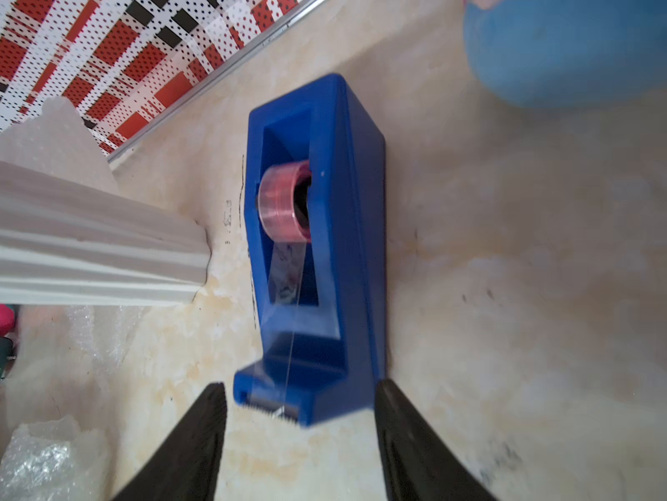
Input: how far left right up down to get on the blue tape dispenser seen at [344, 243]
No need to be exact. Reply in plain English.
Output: Slide 0.02 m to the right and 0.03 m up.
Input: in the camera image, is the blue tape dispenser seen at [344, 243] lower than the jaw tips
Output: No.
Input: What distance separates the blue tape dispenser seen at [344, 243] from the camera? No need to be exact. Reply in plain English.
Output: Approximately 0.12 m.
